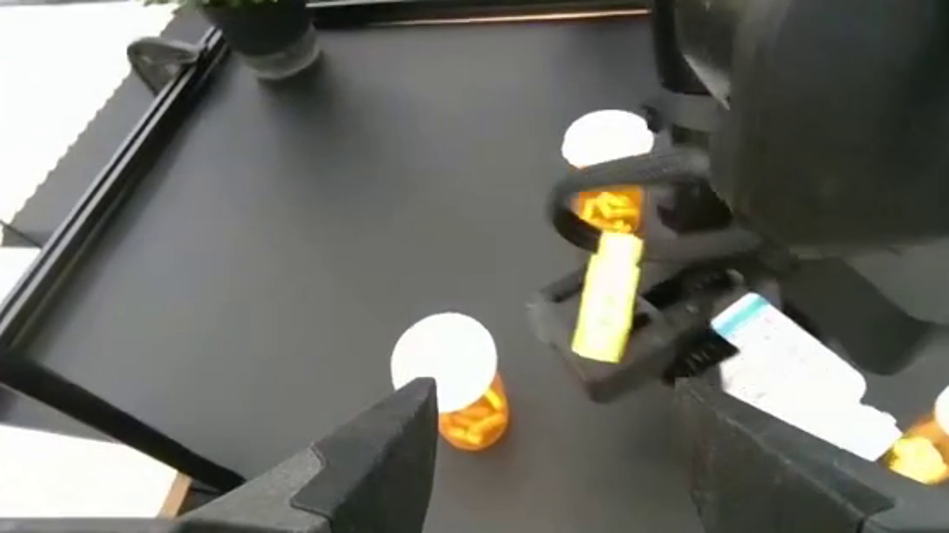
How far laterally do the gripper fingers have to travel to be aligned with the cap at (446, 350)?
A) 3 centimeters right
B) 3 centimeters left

B)

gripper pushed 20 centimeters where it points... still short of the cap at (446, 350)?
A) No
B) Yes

A)

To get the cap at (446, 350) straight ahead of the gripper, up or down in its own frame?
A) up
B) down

B)

